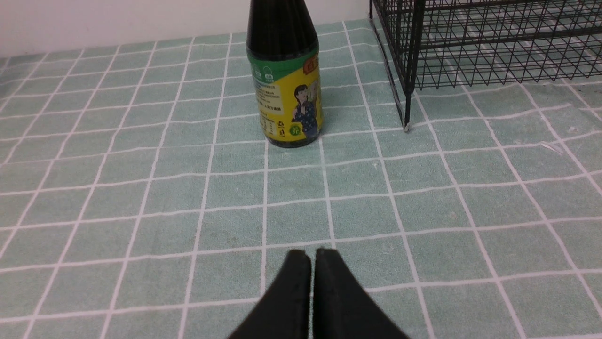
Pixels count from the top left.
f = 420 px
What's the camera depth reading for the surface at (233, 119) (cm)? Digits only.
41.2

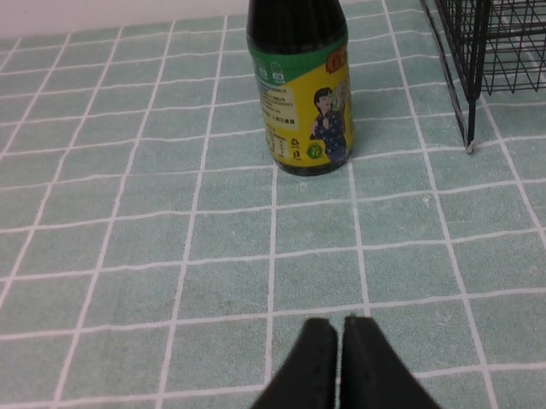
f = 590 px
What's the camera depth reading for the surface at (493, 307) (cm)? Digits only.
27.9

